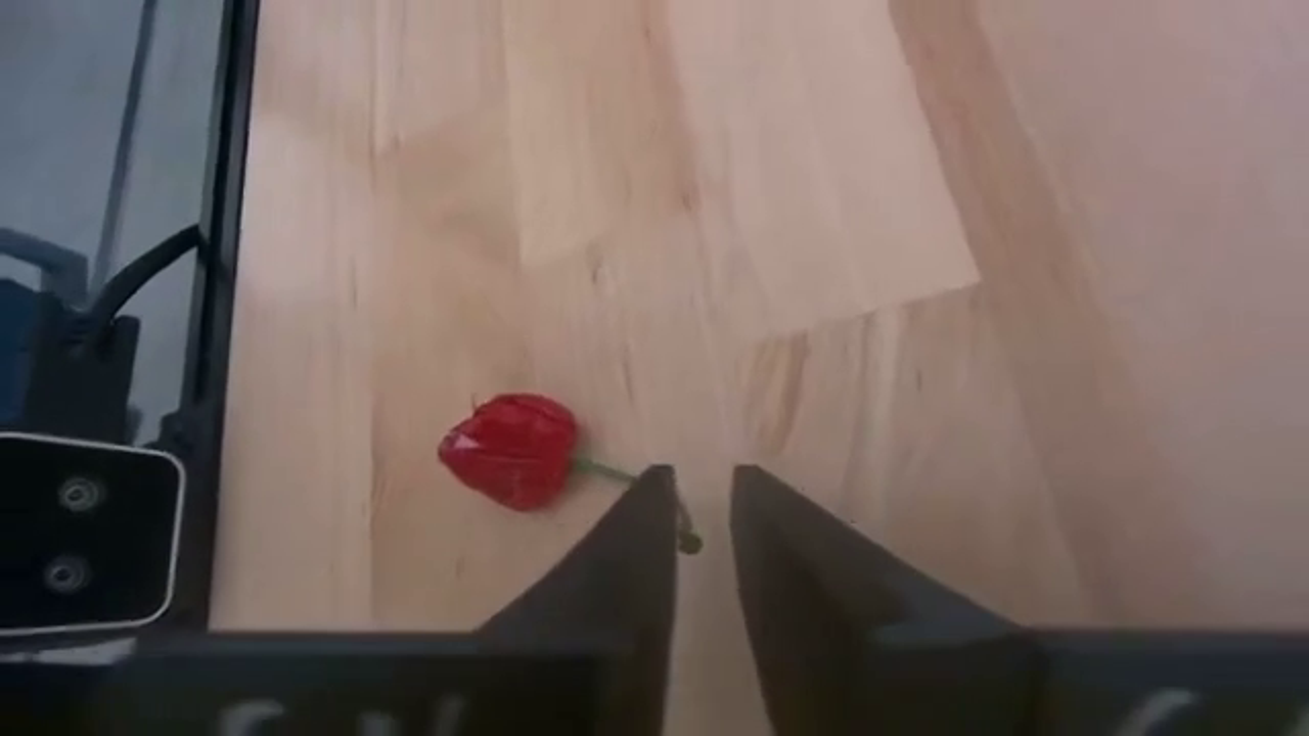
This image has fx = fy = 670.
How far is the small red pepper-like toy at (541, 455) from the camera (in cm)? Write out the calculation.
Real span ≈ 2.1 cm
Endpoints: (496, 500), (575, 423)
Span in pixels = √((575 − 496)² + (500 − 423)²) = 110 px
Distance = focal length × real span ÷ span in pixels = 670 × 2.1 ÷ 110 = 12.8 cm
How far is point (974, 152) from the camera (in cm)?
12.1
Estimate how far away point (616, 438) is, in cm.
13.5
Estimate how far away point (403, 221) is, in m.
0.179
